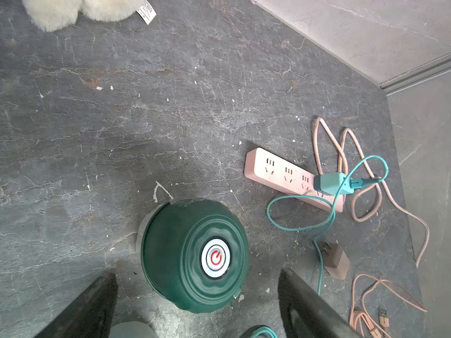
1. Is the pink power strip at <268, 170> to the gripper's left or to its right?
Relative to the gripper, the pink power strip at <268, 170> is on the right.
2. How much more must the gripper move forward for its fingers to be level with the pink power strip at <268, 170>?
Along where the gripper points, the separation between its tips and the pink power strip at <268, 170> is 21.4 cm.
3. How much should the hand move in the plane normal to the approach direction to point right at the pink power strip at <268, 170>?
To line the gripper up with the pink power strip at <268, 170> in its own frame, it should move 11.0 cm right and 5.1 cm down.
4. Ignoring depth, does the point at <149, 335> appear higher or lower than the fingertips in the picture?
In the picture, the point at <149, 335> appears lower than the fingertips.
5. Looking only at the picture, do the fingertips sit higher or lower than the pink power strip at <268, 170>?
The fingertips are lower in the picture.
